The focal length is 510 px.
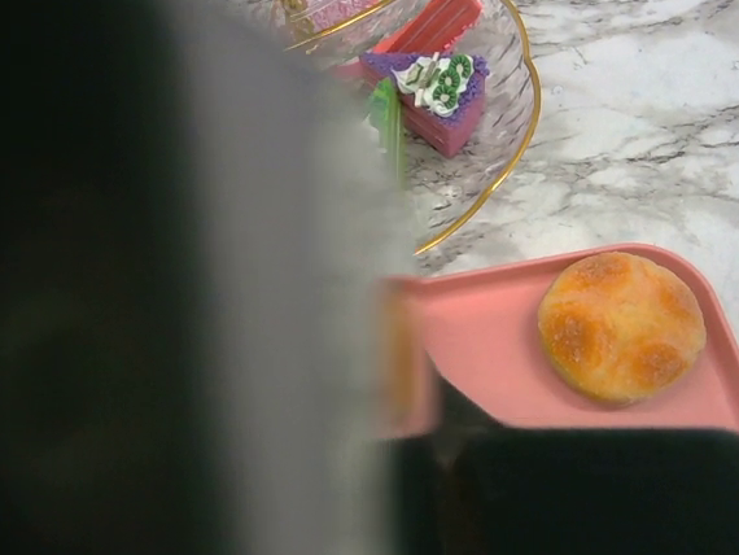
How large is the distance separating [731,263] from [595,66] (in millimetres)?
143

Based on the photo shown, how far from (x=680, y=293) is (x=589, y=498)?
0.21 meters

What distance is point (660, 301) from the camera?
204mm

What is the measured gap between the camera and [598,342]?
20.3 centimetres

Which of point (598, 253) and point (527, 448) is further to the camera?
point (598, 253)

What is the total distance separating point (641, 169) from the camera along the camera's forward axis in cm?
27.1

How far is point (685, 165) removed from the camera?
0.27 m

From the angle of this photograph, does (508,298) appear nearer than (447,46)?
Yes

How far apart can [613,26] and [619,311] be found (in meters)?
0.21

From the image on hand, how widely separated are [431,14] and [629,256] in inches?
6.71

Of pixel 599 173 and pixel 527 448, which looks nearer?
pixel 527 448

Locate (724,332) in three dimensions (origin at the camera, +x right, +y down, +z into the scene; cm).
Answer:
(15.7, 2.4, 21.8)

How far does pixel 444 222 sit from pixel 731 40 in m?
0.21

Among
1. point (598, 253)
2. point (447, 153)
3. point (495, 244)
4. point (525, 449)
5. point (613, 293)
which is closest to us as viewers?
point (525, 449)

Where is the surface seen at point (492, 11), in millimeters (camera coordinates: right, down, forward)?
(83, -180, 338)

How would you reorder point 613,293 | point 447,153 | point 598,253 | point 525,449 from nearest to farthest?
point 525,449
point 613,293
point 598,253
point 447,153

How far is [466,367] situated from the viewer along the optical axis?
0.24 metres

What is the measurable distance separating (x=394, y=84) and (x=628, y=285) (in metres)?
0.16

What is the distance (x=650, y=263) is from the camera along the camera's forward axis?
21.8 cm

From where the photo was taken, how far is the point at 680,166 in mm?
267

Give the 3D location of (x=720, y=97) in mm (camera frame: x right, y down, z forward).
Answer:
(200, -103, 280)

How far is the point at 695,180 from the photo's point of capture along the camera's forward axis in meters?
0.26

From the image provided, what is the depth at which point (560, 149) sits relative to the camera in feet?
0.94
